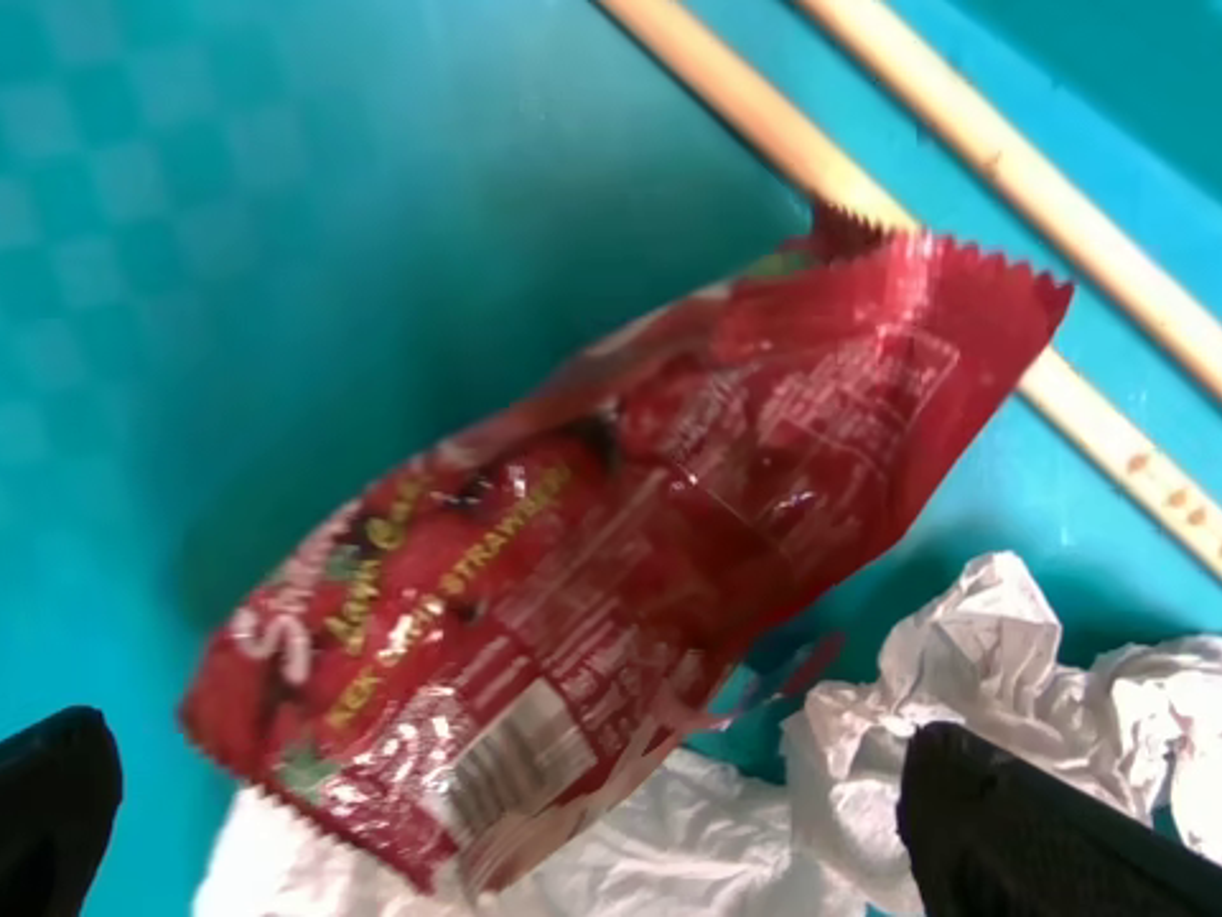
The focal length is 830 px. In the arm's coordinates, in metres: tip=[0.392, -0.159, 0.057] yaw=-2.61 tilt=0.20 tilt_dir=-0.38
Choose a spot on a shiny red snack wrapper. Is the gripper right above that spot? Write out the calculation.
Shiny red snack wrapper: at (472, 661)
Where the gripper would land: (519, 679)
Offset right in the image ≈ -0.006 m
Offset up in the image ≈ 0.001 m
Image right, in the arm's axes = (cos(yaw), sin(yaw)) = (cos(-2.61), sin(-2.61)) = (-0.862, -0.507)
Image up, in the arm's axes = (-sin(yaw), cos(yaw)) = (0.507, -0.862)
Move = offset right * image right + offset up * image up = -0.006 * (-0.862, -0.507) + 0.001 * (0.507, -0.862) = (0.006, 0.002) m
Goal = tip + move = (0.392, -0.159) + (0.006, 0.002) = (0.398, -0.157) m
Length of the move = sqrt(0.006^2 + 0.002^2) = 0.006 m
Lined up (within 0.02 m)? 0.006 < 0.02, so yes
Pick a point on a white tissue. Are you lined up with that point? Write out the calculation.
White tissue: at (1197, 701)
Where the gripper would land: (519, 679)
Offset right in the image ≈ 0.098 m
Offset up in the image ≈ -0.008 m
Image right, in the arm's axes = (cos(yaw), sin(yaw)) = (cos(-2.61), sin(-2.61)) = (-0.862, -0.507)
Image up, in the arm's axes = (-sin(yaw), cos(yaw)) = (0.507, -0.862)
Move = offset right * image right + offset up * image up = 0.098 * (-0.862, -0.507) + (-0.008) * (0.507, -0.862) = (-0.089, -0.043) m
Goal = tip + move = (0.392, -0.159) + (-0.089, -0.043) = (0.303, -0.202) m
Length of the move = sqrt((-0.089)^2 + (-0.043)^2) = 0.099 m
Lined up (within 0.02 m)? 0.099 >= 0.02, so no
